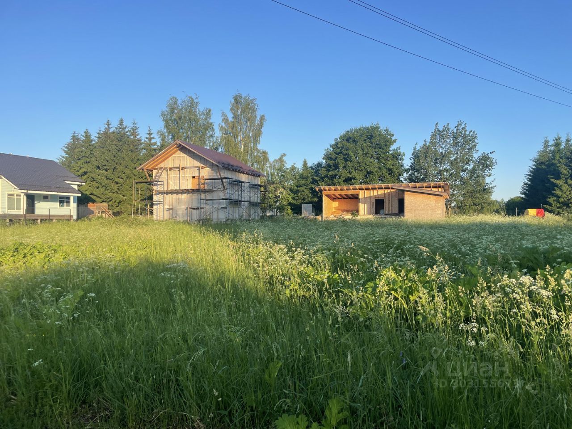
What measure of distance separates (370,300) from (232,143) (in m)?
38.3

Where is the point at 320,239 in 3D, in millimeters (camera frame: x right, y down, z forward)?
(765, 565, 7305)

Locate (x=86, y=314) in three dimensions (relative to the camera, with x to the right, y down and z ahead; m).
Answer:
(-1.99, 1.00, 3.25)

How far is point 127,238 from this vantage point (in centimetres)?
923

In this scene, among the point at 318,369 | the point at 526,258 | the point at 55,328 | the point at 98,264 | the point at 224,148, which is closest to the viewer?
the point at 318,369

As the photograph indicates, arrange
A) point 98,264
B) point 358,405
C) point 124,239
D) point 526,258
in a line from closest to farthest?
1. point 358,405
2. point 526,258
3. point 98,264
4. point 124,239

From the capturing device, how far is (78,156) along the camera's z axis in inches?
1927

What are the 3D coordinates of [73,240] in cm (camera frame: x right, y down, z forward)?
(-571, 69, 874)

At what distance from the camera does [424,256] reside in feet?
16.5

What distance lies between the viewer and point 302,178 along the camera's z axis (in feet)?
131

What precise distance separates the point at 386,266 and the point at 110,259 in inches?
184

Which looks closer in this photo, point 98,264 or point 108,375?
point 108,375

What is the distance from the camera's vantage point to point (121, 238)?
30.4 ft

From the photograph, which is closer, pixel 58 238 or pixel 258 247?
pixel 258 247

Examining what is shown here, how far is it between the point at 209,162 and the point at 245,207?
211 inches

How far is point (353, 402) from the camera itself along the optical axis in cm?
174

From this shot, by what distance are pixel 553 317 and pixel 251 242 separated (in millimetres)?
6062

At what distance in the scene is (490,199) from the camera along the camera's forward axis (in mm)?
38938

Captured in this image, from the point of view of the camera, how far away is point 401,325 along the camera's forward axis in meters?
2.61

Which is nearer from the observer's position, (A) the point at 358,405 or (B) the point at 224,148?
(A) the point at 358,405

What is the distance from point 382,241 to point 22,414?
6.27 metres

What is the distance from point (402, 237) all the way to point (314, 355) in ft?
20.5

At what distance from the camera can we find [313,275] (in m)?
3.79
